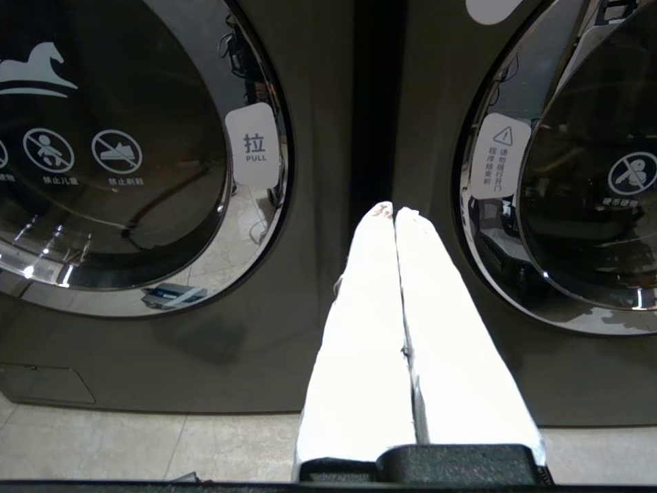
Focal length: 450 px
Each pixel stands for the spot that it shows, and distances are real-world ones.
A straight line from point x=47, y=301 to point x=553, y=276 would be 701 mm long.
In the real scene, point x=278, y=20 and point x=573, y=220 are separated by 406 mm, point to point.
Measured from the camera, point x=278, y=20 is 425 mm away.
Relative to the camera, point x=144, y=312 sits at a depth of 671 mm.
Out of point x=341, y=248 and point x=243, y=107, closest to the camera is point x=243, y=107.
